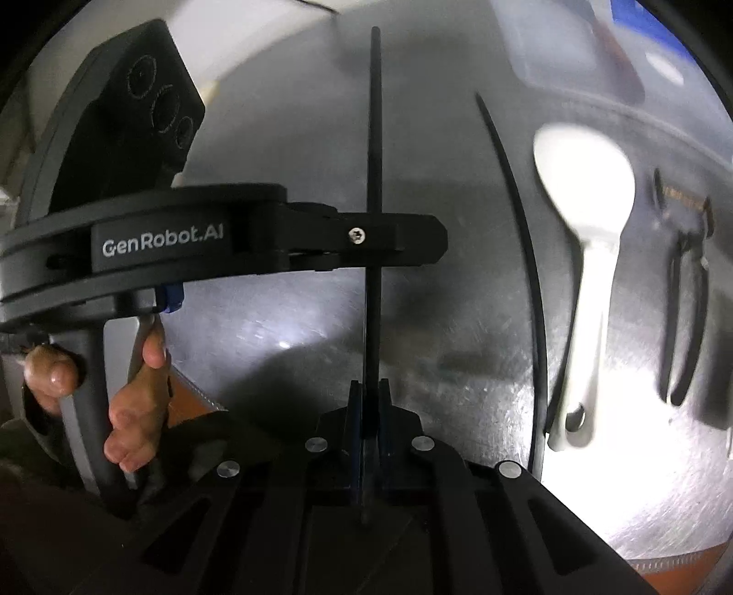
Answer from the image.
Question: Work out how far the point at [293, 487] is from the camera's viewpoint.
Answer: It's roughly 6.1 centimeters from the lens.

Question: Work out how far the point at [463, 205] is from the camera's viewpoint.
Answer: It's roughly 15.8 centimeters from the lens.

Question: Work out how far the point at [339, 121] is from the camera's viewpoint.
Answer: It's roughly 20.1 centimeters from the lens.

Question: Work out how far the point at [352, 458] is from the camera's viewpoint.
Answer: It's roughly 7.7 centimeters from the lens.

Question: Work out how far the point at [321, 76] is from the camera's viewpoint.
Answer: It's roughly 21.5 centimeters from the lens.

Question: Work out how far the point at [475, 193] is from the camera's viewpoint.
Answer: It's roughly 15.5 centimeters from the lens.

